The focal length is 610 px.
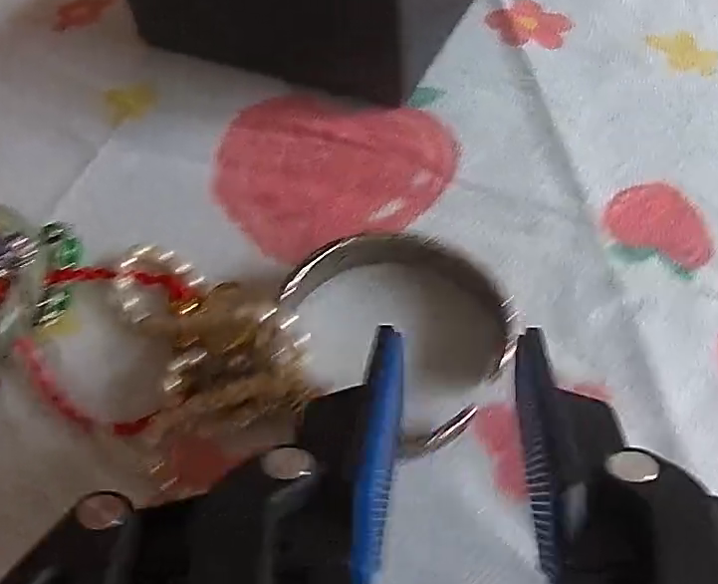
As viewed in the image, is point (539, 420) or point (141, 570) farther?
point (539, 420)

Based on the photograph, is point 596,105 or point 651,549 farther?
point 596,105

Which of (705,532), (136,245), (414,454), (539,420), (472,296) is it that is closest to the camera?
(705,532)

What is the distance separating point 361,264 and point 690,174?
0.11 meters

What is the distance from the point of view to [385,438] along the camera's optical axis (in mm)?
95

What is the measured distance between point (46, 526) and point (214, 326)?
0.07 metres

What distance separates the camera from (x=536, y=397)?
0.10 meters

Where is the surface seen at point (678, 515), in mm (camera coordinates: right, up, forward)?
(39, -30, 67)

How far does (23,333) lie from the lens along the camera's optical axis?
160mm

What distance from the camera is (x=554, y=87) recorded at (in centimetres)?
20.1

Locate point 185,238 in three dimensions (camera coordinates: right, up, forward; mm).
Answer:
(-53, 15, 182)

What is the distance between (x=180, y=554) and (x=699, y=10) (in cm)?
27.6

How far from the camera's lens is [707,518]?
65mm

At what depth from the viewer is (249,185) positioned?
191 mm

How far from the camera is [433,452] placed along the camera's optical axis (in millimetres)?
142

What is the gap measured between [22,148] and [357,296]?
0.15 m

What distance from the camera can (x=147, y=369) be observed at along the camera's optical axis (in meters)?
0.16

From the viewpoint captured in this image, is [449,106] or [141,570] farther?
[449,106]

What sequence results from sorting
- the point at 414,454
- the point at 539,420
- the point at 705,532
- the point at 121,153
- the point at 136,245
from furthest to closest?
the point at 121,153
the point at 136,245
the point at 414,454
the point at 539,420
the point at 705,532

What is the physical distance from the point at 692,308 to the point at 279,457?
12.4 centimetres

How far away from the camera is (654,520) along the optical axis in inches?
2.63

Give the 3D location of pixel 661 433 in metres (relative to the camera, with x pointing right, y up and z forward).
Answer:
(0.073, -0.037, 0.136)

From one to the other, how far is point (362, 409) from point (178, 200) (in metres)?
0.12
